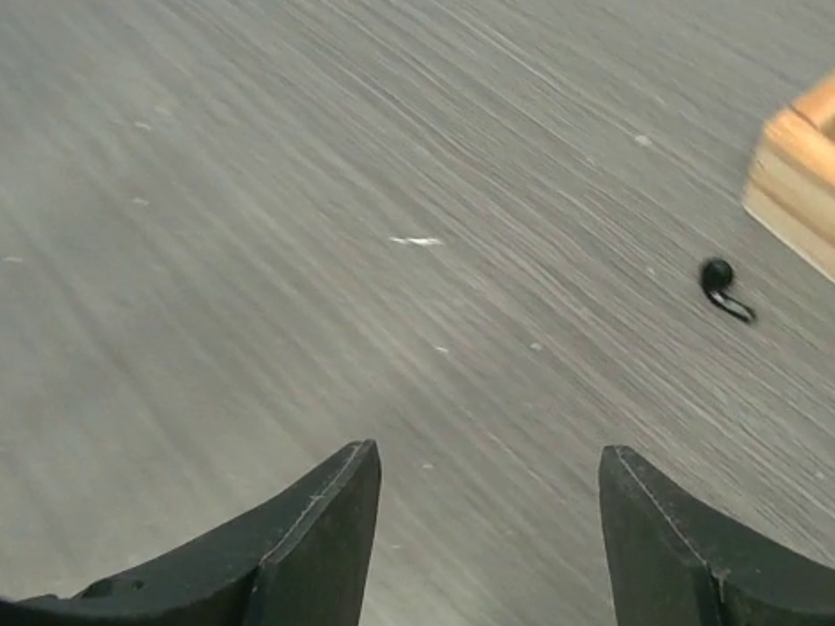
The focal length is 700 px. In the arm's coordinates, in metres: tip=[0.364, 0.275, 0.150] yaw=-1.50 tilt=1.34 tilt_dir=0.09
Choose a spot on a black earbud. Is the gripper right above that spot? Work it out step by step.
Black earbud: at (718, 277)
Where the gripper would land: (526, 577)
Gap right in the image ≈ 0.087 m
Gap up in the image ≈ 0.120 m
Image right, in the arm's axes = (cos(yaw), sin(yaw)) = (cos(-1.50), sin(-1.50)) = (0.071, -0.997)
Image up, in the arm's axes = (-sin(yaw), cos(yaw)) = (0.997, 0.071)
Move = gap right × image right + gap up × image up = 0.087 × (0.071, -0.997) + 0.120 × (0.997, 0.071) = (0.126, -0.078) m
New position = tip + move = (0.364, 0.275) + (0.126, -0.078) = (0.490, 0.197) m
Length of the move = √(0.126² + (-0.078)²) = 0.148 m
Lined up (within 0.02 m)? 0.148 ≥ 0.02, so no
